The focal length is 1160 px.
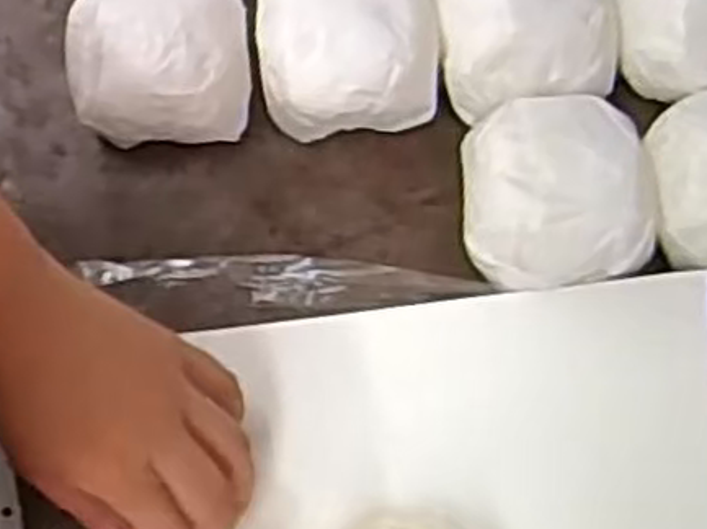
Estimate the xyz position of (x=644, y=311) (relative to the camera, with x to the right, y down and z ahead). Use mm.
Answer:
(124, 20, 511)

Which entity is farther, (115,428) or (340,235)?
(340,235)

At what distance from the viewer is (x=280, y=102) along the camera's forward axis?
510mm

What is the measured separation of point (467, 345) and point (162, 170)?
0.518 ft

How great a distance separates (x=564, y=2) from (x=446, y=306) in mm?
142

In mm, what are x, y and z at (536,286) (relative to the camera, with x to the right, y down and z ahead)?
(78, 10, 504)

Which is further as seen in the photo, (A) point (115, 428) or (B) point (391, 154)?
(B) point (391, 154)

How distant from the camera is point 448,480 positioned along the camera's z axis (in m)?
0.495

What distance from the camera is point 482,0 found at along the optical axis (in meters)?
0.517

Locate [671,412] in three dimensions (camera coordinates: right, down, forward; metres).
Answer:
(0.135, 0.063, 0.507)

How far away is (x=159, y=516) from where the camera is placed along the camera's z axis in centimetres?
42.8

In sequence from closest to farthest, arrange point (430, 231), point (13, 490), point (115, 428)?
point (115, 428) → point (13, 490) → point (430, 231)

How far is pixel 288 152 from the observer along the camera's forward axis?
0.531 metres

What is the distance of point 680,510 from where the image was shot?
1.637 feet

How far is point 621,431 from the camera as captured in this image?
1.660 feet

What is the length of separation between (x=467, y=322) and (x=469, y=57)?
0.379 ft

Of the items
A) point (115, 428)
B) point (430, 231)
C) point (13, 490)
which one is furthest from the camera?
point (430, 231)

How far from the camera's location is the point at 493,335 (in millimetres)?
509

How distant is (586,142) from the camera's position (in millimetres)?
499

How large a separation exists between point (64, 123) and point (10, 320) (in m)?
0.150

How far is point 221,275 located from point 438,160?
114 millimetres
